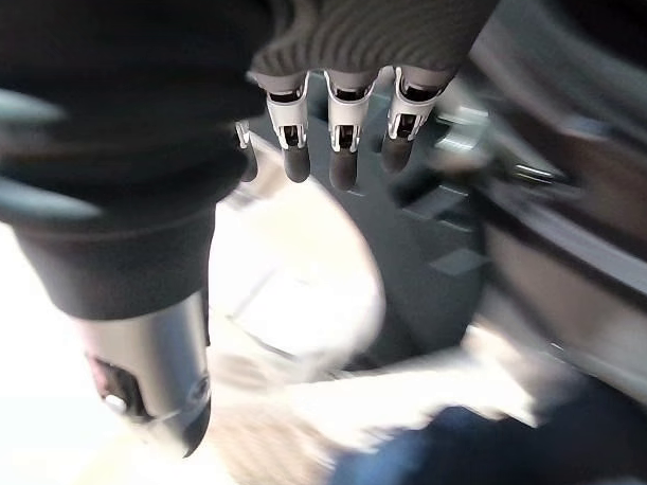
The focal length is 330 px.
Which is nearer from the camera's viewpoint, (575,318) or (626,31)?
(626,31)

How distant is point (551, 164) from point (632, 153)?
38mm

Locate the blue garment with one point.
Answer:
(486, 456)

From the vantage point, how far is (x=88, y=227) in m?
0.053

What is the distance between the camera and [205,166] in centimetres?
6.2

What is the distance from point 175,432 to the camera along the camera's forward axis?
0.092 m

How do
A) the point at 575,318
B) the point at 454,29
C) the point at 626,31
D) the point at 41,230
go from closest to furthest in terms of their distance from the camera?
the point at 41,230 → the point at 454,29 → the point at 626,31 → the point at 575,318

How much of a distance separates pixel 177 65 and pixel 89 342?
61 millimetres

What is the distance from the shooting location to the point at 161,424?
0.088 meters

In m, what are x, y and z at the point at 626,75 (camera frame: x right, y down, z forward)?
(0.156, -0.086, 0.185)

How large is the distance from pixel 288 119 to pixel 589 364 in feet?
0.890

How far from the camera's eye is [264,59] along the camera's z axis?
0.074 meters

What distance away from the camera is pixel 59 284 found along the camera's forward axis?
0.200ft

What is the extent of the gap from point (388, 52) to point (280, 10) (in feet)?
0.085

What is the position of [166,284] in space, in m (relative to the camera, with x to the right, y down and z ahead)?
(-0.033, 0.009, 0.069)

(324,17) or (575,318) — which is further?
(575,318)

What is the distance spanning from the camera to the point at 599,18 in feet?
0.591

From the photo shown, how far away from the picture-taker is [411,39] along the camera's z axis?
0.073 meters
